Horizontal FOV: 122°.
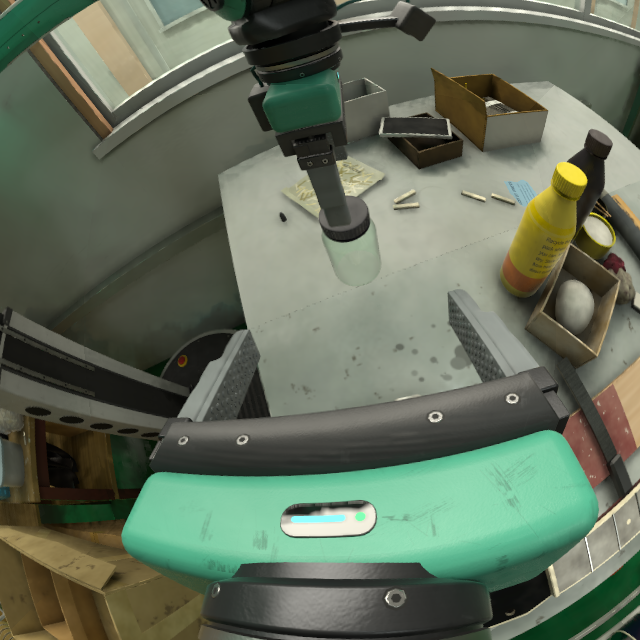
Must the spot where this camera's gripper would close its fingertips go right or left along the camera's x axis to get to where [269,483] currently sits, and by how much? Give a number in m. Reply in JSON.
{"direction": "left", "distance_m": 0.027}

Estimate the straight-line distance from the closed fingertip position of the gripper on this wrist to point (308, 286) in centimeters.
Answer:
27.8

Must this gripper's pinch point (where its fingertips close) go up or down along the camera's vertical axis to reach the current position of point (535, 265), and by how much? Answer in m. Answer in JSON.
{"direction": "up", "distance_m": 0.065}

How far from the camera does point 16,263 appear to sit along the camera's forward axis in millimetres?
599

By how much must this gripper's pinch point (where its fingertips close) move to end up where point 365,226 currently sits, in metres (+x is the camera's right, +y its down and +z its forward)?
(0.034, -0.107, 0.156)

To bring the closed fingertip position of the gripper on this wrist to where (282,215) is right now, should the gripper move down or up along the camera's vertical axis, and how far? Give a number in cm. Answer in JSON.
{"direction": "up", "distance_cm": 18.1}

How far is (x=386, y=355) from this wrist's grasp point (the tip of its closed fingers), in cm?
21.8

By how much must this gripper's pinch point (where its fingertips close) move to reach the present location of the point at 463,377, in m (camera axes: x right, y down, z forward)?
(0.157, 0.066, 0.167)

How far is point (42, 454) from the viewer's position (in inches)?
22.71

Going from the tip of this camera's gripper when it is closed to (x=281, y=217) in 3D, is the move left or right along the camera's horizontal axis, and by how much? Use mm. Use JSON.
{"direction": "left", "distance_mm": 82}

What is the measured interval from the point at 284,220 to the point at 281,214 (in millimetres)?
14

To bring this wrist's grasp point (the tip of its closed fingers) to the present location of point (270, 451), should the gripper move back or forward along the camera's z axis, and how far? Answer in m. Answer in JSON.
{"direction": "back", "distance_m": 0.094}

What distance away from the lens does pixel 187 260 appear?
3.052 ft

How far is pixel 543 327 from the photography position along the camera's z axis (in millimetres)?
294

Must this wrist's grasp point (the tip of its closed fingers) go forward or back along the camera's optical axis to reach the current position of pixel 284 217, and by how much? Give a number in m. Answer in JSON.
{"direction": "forward", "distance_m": 0.330}

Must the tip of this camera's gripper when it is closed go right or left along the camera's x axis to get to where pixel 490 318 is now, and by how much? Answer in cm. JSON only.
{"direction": "right", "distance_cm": 5.8}

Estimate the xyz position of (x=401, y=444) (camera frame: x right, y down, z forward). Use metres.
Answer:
(0.018, 0.028, 0.062)

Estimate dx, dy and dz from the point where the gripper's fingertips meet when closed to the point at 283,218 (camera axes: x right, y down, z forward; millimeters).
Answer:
(-79, -177, 330)
